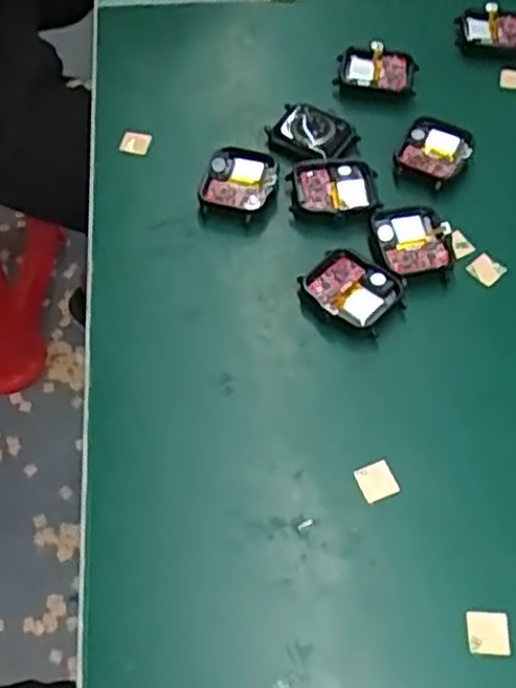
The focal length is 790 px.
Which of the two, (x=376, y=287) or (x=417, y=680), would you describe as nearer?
(x=417, y=680)

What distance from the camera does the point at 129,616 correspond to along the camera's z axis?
1.052 feet

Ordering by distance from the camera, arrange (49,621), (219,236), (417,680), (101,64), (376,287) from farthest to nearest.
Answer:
(49,621)
(101,64)
(219,236)
(376,287)
(417,680)

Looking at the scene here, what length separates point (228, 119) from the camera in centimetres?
47.0

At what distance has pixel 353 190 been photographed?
420 mm

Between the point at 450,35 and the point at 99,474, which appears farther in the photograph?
the point at 450,35

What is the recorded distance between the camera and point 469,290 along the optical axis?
1.303 feet

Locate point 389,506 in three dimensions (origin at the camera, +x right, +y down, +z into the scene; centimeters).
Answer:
(5.6, 6.9, 33.7)

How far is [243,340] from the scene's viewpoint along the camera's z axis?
15.10 inches

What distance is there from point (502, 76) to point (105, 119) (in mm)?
240

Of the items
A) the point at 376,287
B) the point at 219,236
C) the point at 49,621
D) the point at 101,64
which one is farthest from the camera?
the point at 49,621

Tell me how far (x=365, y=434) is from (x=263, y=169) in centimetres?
15.9

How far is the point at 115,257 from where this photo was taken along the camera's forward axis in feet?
1.333

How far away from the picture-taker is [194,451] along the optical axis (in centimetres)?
35.5

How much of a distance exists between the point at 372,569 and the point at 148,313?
0.539 feet

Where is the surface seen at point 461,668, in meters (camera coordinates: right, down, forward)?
(0.077, 0.124, 0.304)

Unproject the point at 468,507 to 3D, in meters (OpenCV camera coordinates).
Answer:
(0.090, 0.070, 0.338)

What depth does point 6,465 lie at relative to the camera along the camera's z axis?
1.112 meters

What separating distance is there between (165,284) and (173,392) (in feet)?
0.210

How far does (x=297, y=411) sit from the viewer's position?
1.187ft

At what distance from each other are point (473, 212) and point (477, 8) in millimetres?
166

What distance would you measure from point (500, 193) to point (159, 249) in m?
0.188
